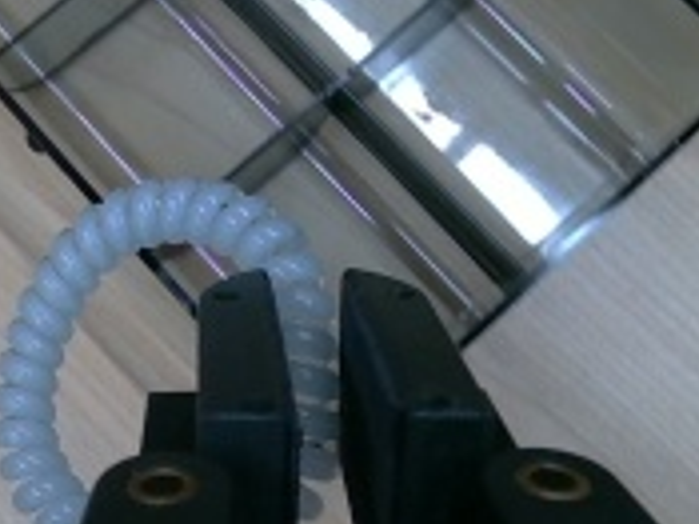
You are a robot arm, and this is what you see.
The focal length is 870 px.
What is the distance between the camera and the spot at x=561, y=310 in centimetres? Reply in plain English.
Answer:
As far as I can tell, the spot at x=561, y=310 is 22.4 cm from the camera.
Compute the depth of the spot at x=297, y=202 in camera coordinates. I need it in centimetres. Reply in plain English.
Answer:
The distance between the lens and the spot at x=297, y=202 is 22.2 cm.
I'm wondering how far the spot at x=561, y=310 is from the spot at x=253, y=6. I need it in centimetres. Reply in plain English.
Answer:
Taking depth into account, the spot at x=253, y=6 and the spot at x=561, y=310 are 11.1 cm apart.
